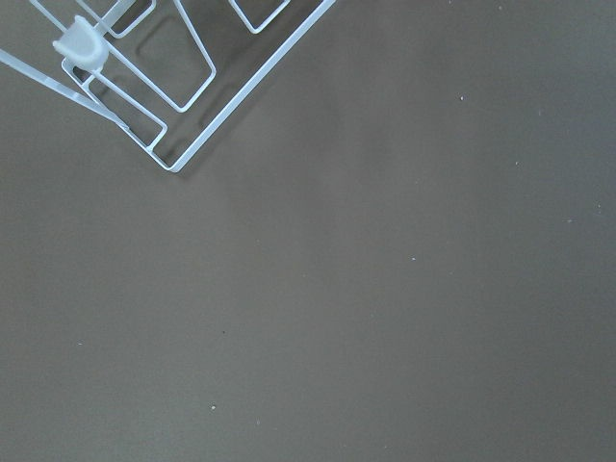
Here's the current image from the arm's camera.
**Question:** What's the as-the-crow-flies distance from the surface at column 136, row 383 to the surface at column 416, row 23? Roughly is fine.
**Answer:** 37 centimetres

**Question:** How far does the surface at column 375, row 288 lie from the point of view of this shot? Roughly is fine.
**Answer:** 35 centimetres

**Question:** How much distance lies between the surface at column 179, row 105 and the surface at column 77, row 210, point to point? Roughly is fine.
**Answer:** 12 centimetres

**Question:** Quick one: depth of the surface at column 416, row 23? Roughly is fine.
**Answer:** 35 centimetres

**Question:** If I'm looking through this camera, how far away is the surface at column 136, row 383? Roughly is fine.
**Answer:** 37 centimetres

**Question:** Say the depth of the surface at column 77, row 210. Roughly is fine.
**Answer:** 38 centimetres

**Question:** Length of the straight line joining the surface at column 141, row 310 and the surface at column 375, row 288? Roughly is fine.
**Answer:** 19 centimetres

